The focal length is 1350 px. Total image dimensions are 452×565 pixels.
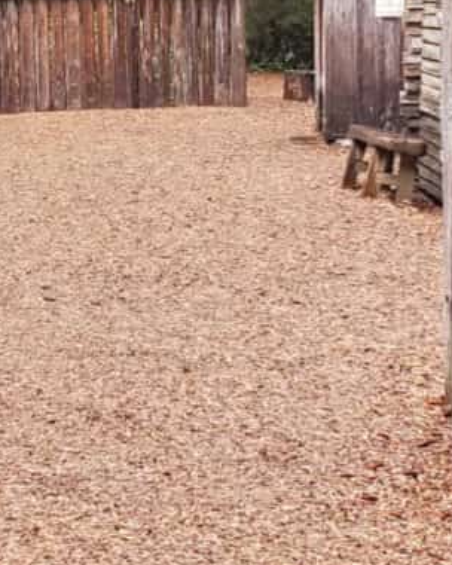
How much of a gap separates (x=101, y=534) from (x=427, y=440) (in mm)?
1531

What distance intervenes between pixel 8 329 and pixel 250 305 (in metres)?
1.38

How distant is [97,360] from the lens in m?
6.57

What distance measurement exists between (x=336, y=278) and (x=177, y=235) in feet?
5.29

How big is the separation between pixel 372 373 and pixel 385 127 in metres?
6.82

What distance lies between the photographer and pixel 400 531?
4.49 m

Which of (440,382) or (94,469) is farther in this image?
(440,382)

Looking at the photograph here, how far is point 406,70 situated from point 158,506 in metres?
7.52

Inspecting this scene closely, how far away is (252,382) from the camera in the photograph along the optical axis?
244 inches

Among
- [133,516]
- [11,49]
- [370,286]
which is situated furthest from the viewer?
[11,49]

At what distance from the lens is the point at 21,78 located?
1617 centimetres

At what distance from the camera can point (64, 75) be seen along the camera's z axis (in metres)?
16.2

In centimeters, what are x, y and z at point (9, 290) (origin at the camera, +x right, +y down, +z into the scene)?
(-128, 5, 799)

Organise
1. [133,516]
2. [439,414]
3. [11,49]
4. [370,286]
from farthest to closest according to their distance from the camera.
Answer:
[11,49], [370,286], [439,414], [133,516]

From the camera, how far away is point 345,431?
18.1 feet

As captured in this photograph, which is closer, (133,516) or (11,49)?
(133,516)

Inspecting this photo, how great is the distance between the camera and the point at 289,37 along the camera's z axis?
20164 millimetres

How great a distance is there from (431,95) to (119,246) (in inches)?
123

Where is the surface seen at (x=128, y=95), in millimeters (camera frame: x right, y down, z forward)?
(-1179, -2260, 16263)

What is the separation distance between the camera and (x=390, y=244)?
9268 mm

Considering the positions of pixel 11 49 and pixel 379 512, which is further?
pixel 11 49

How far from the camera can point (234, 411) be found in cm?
578

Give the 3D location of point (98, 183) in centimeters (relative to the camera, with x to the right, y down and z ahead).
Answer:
(-108, -84, 1148)
